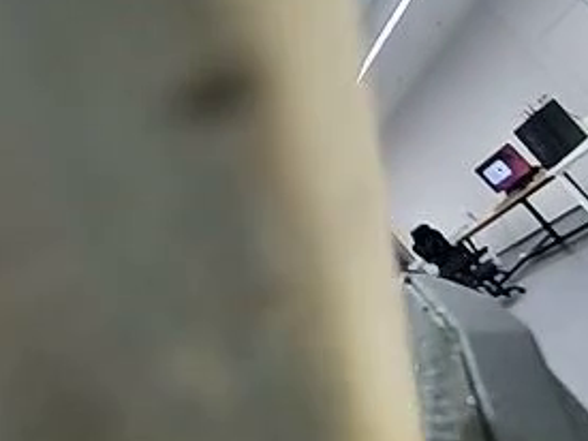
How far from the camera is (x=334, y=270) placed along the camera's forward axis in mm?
48

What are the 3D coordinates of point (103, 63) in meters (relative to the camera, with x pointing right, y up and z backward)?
(-0.012, 0.010, -0.042)

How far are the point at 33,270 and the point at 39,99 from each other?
11mm

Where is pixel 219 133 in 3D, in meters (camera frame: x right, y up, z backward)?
(-0.005, 0.006, -0.043)

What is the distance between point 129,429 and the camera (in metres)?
0.048

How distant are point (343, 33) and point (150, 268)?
0.022 meters

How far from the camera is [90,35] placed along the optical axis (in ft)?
0.135

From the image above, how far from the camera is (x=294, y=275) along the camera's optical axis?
0.154 ft

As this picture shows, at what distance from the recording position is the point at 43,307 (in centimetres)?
4.5

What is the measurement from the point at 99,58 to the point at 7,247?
1.4 cm

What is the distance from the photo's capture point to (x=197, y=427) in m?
0.049

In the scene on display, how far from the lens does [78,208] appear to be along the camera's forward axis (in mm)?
44

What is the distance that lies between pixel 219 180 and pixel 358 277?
1.3cm

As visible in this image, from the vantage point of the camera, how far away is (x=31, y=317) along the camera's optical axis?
45mm

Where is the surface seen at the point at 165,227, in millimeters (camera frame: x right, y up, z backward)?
(-9, -1, -44)

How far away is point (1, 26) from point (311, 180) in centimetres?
2.1

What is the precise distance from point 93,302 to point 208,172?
0.012 meters

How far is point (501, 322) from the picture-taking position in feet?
0.234
